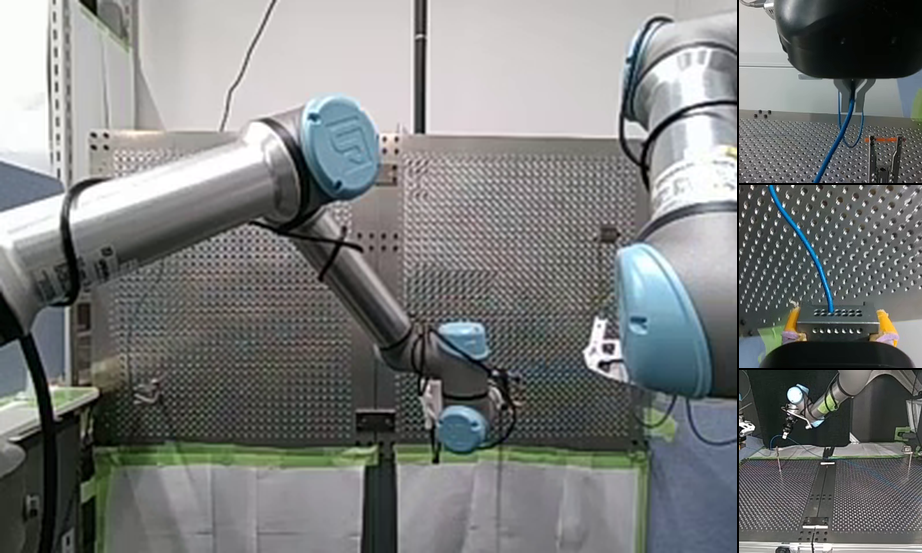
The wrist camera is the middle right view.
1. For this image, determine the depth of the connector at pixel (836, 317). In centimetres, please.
Around 11 centimetres.
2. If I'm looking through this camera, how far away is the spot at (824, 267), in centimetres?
Around 35 centimetres.
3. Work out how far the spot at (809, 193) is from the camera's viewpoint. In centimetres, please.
Around 29 centimetres.
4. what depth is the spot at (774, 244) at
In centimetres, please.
Around 33 centimetres.
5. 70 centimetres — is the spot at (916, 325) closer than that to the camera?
Yes.
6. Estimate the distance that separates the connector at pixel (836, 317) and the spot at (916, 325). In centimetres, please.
Around 32 centimetres.
